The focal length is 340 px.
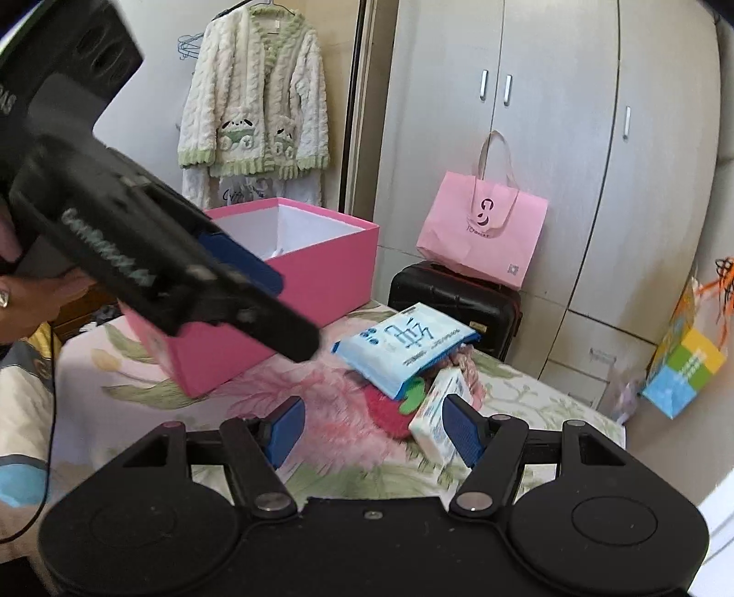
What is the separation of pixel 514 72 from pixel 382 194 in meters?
0.599

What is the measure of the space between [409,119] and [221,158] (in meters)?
0.614

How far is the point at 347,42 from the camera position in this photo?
0.982 metres

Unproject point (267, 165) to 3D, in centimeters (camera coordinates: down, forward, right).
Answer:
(-54.8, 103.9, -35.6)

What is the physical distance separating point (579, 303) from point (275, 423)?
40.78 inches

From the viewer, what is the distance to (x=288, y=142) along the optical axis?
1074 millimetres

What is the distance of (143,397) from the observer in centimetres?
26.7

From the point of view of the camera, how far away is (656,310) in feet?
2.498

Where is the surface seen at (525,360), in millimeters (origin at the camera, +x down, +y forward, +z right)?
(119, 1069, 518)

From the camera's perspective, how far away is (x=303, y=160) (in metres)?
1.118

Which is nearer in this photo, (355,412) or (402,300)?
(355,412)

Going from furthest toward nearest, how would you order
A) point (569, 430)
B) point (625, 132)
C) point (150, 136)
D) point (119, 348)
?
point (150, 136)
point (625, 132)
point (119, 348)
point (569, 430)

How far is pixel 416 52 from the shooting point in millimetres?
813

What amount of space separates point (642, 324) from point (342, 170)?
100.9 cm

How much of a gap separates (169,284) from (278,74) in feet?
4.026

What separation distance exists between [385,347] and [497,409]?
0.132 metres

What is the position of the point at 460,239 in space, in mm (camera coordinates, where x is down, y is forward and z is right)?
(-231, 883, 239)

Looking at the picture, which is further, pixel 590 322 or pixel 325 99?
pixel 325 99

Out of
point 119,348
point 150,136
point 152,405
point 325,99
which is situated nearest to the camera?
point 152,405

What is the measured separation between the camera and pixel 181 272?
7.5 centimetres

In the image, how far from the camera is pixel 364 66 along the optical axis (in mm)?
1007

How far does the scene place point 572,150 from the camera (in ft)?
2.398

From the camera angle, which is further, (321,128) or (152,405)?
(321,128)
